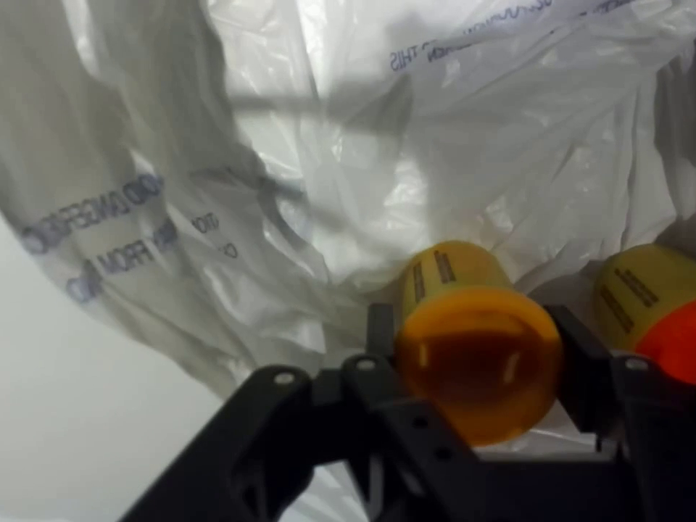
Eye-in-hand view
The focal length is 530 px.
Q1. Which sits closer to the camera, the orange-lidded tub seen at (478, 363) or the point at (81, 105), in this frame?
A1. the orange-lidded tub seen at (478, 363)

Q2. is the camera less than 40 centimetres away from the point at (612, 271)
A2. yes

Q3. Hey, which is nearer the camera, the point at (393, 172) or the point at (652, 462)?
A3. the point at (652, 462)

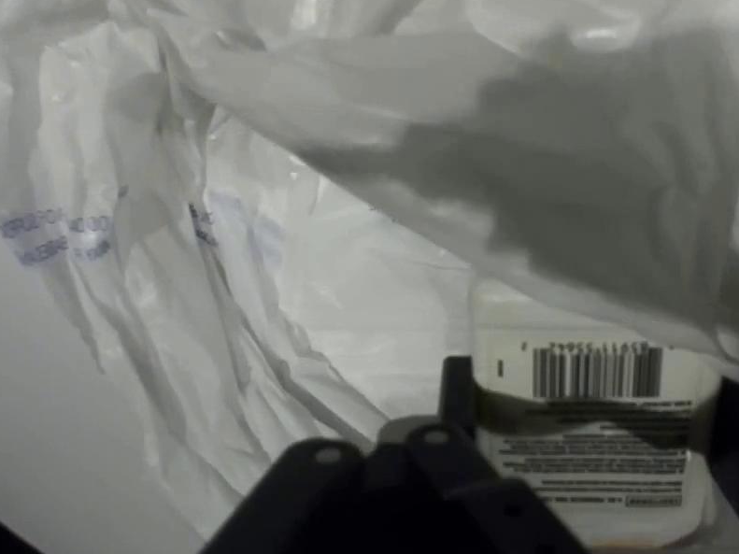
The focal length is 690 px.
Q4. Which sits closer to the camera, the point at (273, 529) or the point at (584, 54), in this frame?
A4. the point at (273, 529)

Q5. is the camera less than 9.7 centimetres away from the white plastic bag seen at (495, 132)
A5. no

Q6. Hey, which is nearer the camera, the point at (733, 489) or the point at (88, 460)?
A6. the point at (733, 489)

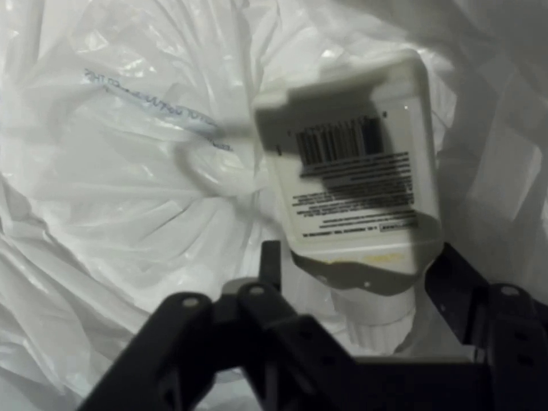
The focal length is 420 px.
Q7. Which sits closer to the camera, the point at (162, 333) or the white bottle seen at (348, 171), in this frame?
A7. the point at (162, 333)

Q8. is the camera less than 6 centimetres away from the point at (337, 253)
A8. no

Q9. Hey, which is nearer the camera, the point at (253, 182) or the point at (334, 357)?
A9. the point at (334, 357)

